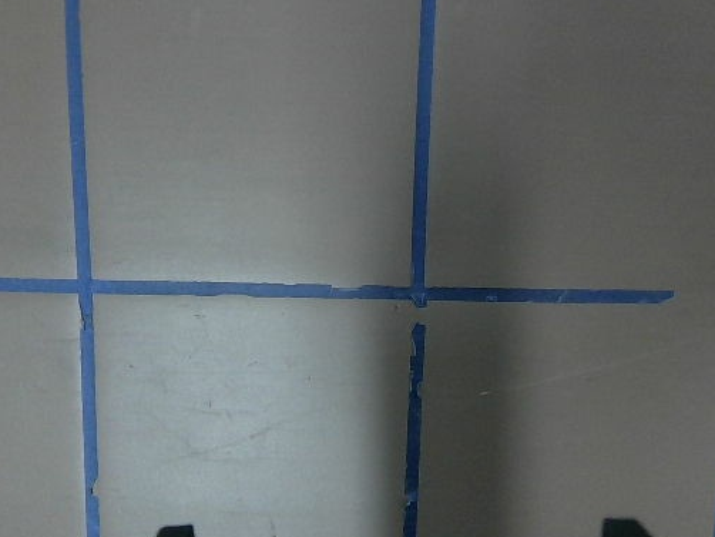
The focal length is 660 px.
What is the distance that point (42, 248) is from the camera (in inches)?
18.57

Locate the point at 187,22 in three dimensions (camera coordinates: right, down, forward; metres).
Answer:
(-0.117, -0.170, 0.459)

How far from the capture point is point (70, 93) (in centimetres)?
46.1

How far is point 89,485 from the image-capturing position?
49.1 centimetres

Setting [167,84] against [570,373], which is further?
[570,373]

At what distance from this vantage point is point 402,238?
1.570 ft

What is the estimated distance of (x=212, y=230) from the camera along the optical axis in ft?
1.555

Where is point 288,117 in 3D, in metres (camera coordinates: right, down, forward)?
(-0.049, -0.106, 0.467)

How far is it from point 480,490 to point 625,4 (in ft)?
1.200

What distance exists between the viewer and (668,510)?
507 millimetres

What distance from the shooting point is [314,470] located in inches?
19.50

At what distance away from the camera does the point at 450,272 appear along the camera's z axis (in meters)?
0.482

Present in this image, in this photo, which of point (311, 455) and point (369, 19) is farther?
point (311, 455)

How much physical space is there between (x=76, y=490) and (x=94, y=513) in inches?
0.89

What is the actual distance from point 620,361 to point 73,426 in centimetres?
41.2

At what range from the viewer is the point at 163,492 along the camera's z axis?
0.494 m

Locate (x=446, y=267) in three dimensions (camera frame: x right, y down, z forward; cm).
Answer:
(6.5, -0.1, 48.2)

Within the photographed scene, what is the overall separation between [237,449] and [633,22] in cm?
41.8

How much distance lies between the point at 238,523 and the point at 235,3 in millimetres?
380

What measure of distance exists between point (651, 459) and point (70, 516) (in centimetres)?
44.7
